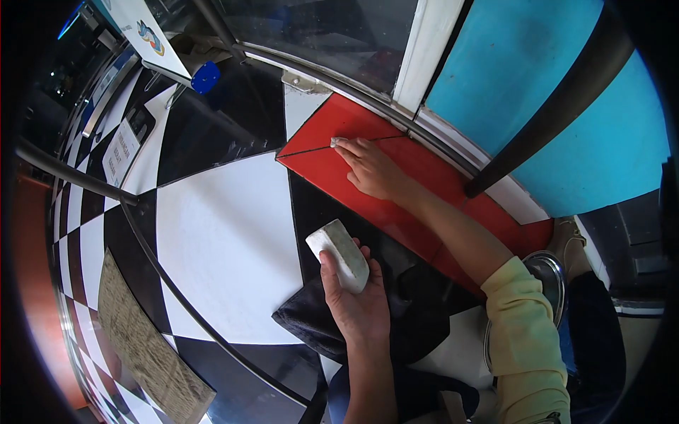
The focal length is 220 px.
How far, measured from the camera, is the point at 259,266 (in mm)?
397

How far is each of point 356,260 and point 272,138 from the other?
0.660 meters

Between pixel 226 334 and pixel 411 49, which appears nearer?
pixel 411 49

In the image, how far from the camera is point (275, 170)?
428 mm

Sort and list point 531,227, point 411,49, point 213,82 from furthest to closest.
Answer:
point 213,82 → point 531,227 → point 411,49

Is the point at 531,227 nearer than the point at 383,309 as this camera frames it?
No

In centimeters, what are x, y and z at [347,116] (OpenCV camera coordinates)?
(1.0, -20.9, 44.5)

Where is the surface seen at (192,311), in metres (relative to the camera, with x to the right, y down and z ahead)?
(-0.279, 0.185, 0.300)

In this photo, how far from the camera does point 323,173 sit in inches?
16.53

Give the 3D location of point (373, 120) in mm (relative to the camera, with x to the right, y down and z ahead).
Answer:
(66, -198, 442)

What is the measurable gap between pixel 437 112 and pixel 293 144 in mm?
289

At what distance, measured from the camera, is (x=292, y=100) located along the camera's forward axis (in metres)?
0.454

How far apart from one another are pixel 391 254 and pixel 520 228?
342mm

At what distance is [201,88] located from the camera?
43.9 centimetres

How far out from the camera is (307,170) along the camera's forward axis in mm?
423

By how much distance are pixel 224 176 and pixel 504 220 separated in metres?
0.658

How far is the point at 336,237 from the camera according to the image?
10.13 inches

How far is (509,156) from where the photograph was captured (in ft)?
0.730

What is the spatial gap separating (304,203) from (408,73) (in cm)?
29.9

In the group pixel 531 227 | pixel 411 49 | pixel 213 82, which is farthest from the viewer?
pixel 213 82

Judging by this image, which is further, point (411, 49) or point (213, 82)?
point (213, 82)

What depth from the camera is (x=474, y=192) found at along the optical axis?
0.378 metres

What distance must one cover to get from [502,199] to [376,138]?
1.017ft
